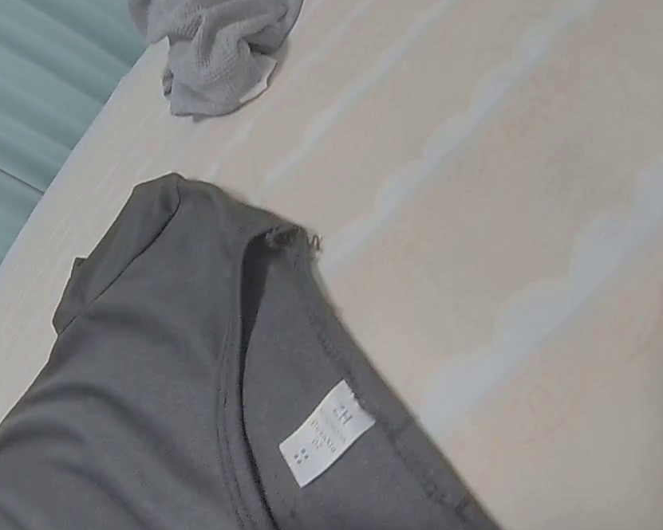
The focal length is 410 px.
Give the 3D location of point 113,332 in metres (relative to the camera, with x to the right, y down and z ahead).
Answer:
(-0.142, 0.042, 0.245)

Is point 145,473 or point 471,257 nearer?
point 471,257

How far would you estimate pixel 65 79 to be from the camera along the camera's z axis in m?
1.210

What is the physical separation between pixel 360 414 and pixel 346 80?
18.8 cm

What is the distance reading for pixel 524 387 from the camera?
0.107 meters

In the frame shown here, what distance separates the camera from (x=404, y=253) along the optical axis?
0.154 metres

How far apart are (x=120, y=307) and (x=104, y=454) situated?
0.105 metres

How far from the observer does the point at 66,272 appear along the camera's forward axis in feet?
1.405

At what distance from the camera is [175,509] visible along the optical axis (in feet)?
0.461

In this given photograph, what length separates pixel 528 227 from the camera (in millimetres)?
131

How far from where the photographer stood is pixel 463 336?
125 millimetres

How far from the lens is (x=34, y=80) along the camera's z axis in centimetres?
116.1

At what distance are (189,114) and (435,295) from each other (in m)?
0.296

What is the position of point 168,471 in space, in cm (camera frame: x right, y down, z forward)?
(-6.7, 8.9, 15.4)

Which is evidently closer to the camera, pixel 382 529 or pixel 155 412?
pixel 382 529

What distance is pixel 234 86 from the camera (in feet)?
0.967

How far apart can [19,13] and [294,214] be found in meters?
1.507

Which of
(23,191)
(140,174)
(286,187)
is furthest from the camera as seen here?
(23,191)

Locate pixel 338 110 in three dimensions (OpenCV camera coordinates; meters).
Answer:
(0.007, -0.083, 0.229)

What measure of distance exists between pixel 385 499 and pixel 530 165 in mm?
114

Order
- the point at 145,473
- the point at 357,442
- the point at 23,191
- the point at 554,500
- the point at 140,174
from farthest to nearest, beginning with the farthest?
the point at 23,191
the point at 140,174
the point at 145,473
the point at 357,442
the point at 554,500

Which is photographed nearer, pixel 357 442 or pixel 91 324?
pixel 357 442

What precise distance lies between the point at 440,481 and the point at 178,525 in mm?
105
